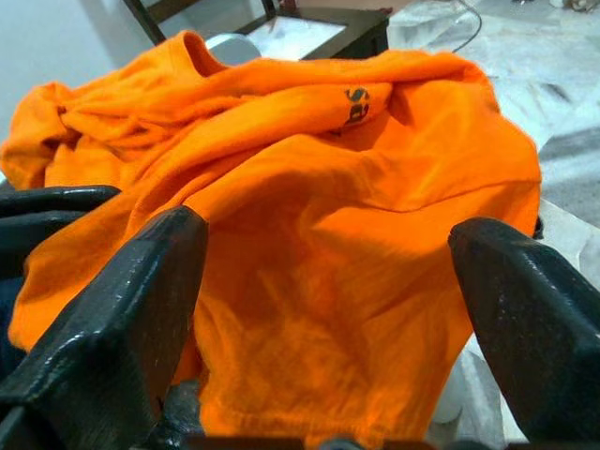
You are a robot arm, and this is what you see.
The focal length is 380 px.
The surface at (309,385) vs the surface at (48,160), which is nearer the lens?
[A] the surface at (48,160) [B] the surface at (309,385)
B
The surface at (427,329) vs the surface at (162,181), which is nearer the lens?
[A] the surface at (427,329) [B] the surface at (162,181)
B
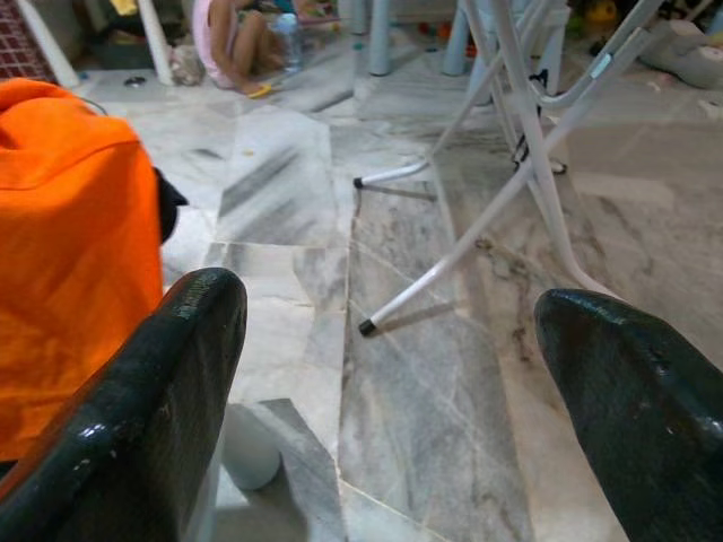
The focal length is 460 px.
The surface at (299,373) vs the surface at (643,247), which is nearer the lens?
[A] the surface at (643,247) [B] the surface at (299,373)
B
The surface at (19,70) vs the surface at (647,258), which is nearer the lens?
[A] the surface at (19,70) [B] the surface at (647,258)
B
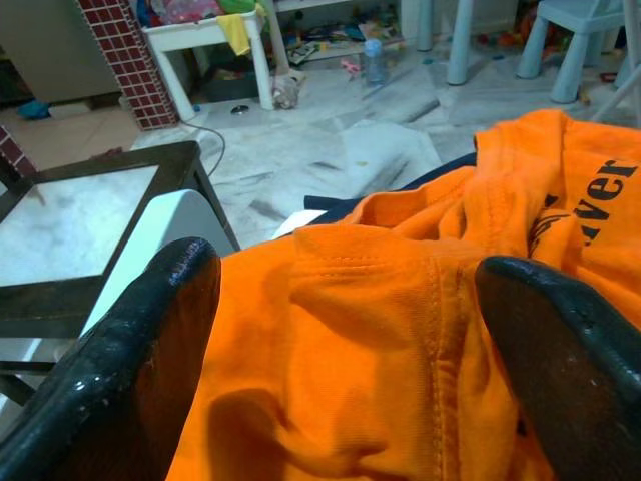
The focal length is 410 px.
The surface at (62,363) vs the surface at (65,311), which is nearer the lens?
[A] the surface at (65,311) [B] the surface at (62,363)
B
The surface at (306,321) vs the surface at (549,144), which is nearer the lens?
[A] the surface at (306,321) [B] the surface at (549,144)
A
